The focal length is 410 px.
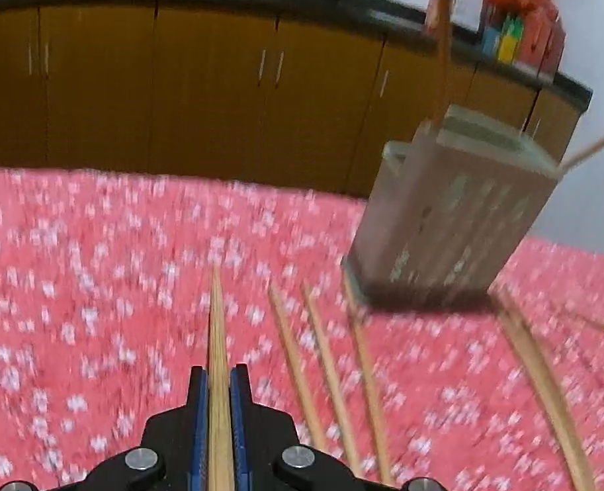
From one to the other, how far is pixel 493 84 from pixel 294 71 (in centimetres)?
84.4

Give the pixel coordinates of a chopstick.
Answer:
[217,349]

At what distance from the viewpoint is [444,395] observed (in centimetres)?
25.9

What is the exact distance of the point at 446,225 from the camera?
0.894 ft

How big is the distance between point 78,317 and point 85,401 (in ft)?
0.209

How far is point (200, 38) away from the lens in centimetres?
114.3

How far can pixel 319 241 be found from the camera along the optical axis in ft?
1.180

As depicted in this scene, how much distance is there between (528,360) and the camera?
12.21 inches

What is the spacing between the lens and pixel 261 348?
252 mm

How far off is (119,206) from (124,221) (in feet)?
0.074

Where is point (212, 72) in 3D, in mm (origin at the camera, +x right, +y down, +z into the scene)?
(-268, -568, 1226)

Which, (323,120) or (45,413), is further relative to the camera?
(323,120)

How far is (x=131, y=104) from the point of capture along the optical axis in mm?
1217

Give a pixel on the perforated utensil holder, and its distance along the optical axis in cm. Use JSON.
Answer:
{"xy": [451, 215], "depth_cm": 26.6}

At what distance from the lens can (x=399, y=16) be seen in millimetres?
1743

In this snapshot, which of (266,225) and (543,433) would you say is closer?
(543,433)

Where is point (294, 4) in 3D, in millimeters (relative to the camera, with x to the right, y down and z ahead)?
(11, -767, 1145)

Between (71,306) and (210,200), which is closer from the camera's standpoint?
(71,306)

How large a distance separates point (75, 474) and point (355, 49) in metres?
1.407
